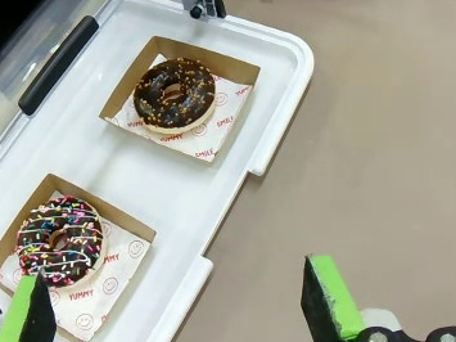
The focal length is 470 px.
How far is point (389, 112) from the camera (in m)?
0.485
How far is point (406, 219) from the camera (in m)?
0.424
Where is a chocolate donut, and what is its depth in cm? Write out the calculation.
Location: (61, 233)
Edge pixels: (59, 198), (59, 286)
Span in pixels = 286 - 198 = 88 px
Actual span ≈ 8.9 cm
Distance from the camera = focal length * actual span / span in pixels = 470 * 8.9 / 88 = 47.5 cm
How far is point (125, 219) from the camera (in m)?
0.460
